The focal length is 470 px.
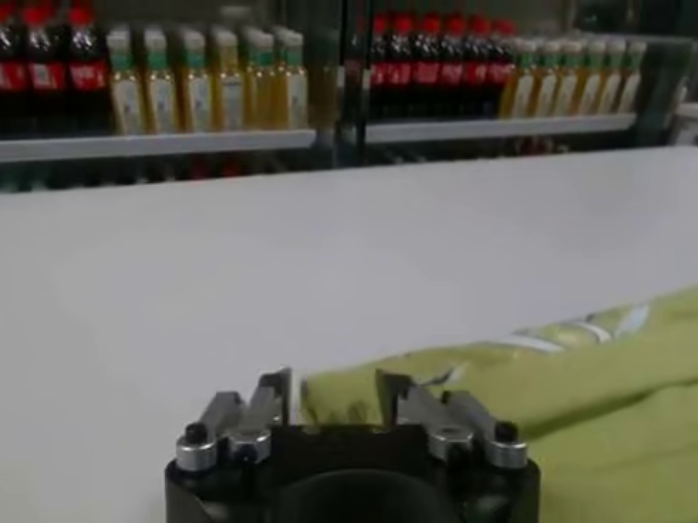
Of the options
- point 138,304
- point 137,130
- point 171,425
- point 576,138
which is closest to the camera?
point 171,425

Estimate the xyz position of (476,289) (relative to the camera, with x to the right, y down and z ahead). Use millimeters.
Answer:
(101, 22, 384)

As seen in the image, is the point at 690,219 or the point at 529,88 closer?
the point at 690,219

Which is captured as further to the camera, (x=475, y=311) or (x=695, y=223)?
(x=695, y=223)

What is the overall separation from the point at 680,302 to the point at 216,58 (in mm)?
927

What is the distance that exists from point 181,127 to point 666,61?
131.6 centimetres

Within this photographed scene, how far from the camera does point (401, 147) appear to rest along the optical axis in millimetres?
1444

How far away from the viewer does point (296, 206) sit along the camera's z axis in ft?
1.631

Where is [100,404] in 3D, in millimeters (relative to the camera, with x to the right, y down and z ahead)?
(-135, 78, 241)

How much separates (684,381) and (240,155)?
3.673 feet

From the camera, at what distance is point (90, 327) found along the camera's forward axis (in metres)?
0.295

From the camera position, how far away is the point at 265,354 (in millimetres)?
290

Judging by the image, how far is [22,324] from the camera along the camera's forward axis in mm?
291

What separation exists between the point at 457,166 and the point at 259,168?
0.771 m

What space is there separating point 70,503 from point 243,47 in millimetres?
1018

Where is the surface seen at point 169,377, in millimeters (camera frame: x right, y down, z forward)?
(-105, 68, 264)

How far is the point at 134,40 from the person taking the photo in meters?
0.929

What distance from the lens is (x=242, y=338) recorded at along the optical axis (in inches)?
11.89

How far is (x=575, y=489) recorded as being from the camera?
8.47 inches

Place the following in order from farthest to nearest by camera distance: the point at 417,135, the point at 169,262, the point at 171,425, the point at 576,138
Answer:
the point at 576,138, the point at 417,135, the point at 169,262, the point at 171,425

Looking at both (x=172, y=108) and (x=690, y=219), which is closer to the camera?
(x=690, y=219)

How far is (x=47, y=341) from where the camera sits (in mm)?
280

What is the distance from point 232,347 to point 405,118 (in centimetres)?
101.8
